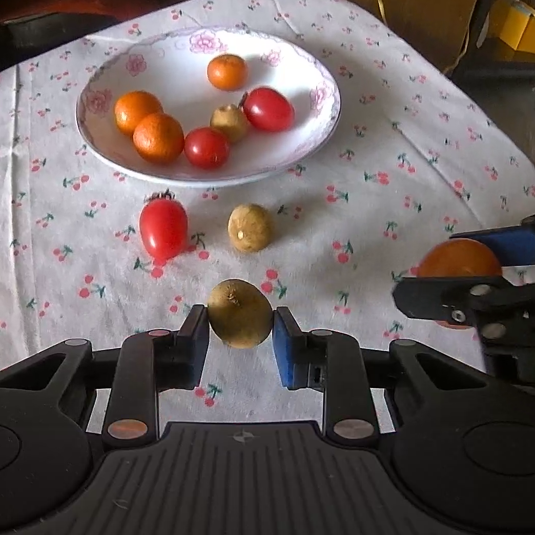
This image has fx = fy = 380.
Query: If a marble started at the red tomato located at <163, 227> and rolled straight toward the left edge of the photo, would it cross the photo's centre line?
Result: No
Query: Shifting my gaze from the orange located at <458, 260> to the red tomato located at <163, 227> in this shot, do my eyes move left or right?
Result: Left
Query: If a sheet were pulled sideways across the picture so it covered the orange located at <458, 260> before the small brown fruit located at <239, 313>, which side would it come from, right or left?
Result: Right
